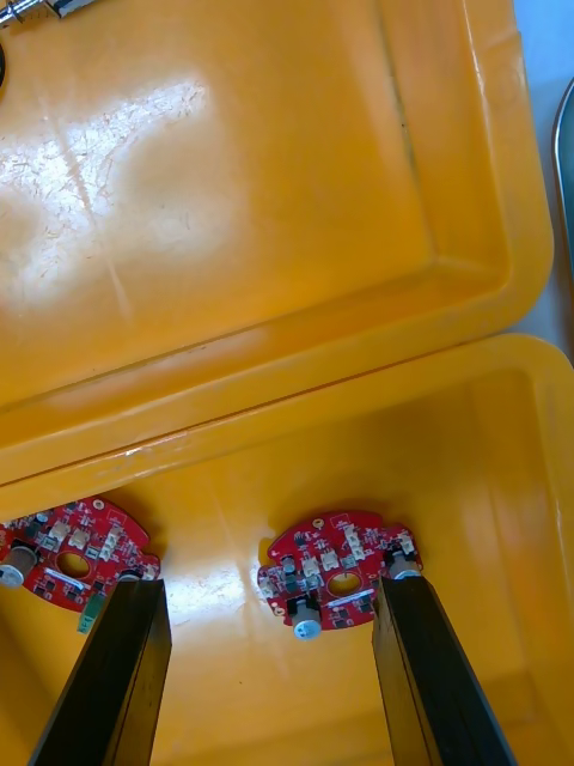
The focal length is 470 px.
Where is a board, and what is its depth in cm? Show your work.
Position in the image: (337, 567)
Edge pixels: (266, 599), (413, 540)
Apparent size = sqrt((413 - 266)^2 + (599 - 540)^2) = 158 px
True size ≈ 9.0 cm
Distance = focal length * true size / apparent size = 470 * 9.0 / 158 = 26.8 cm
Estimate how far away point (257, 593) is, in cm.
28.0
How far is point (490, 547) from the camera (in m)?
0.273
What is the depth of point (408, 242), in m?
0.225
